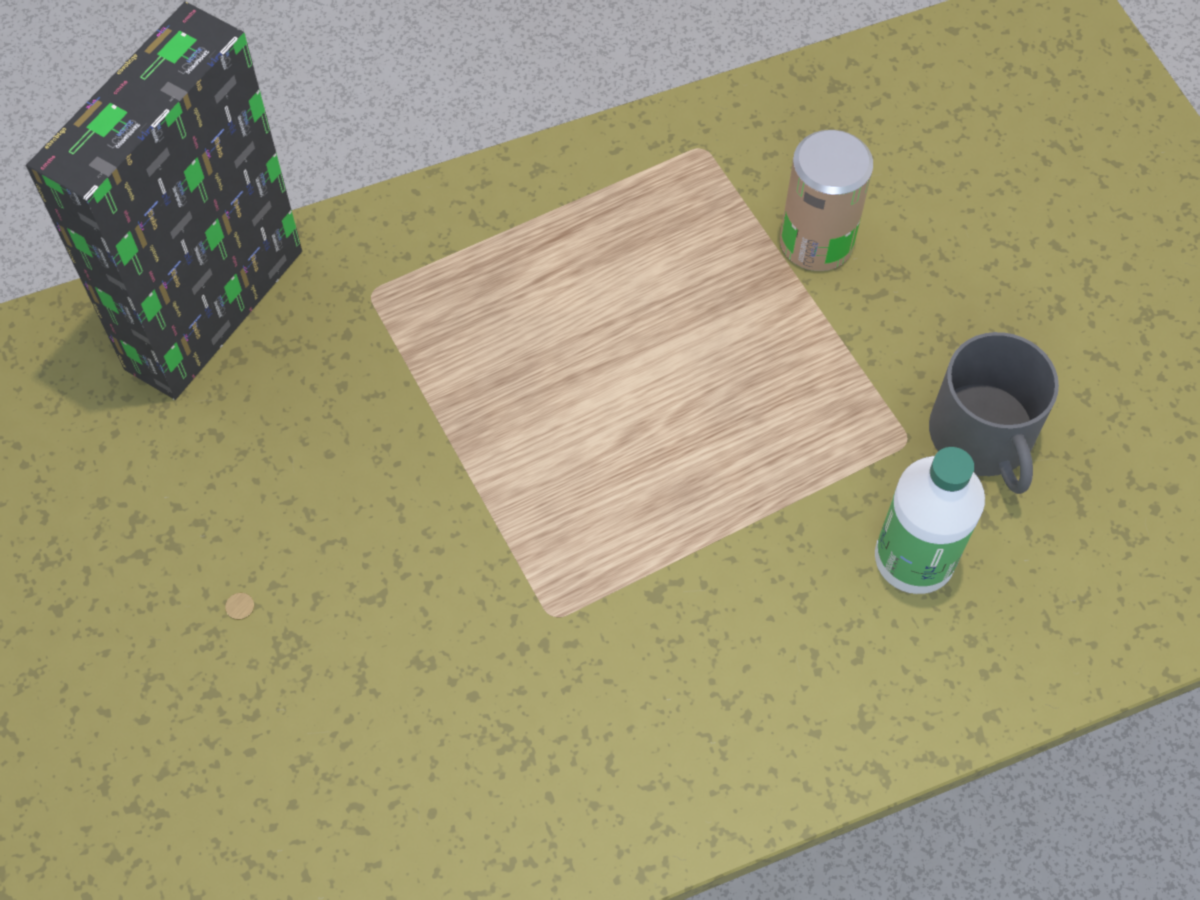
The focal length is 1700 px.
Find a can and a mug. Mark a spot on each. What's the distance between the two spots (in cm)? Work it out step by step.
Can: pixel (825, 199), depth ≈ 140.5 cm
Mug: pixel (997, 395), depth ≈ 144.2 cm
Difference across the image ≈ 22.0 cm
Depth difference = 144.2 - 140.5 = 3.7 cm
Distance = √(difference across the image² + depth difference²) = √(22.0² + 3.7²) = 22.3 cm
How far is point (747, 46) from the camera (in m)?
2.57
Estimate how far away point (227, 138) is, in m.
1.31
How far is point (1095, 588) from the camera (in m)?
1.36
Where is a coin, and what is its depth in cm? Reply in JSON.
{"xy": [239, 606], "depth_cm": 135.2}
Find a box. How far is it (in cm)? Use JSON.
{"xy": [172, 198], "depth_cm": 128.0}
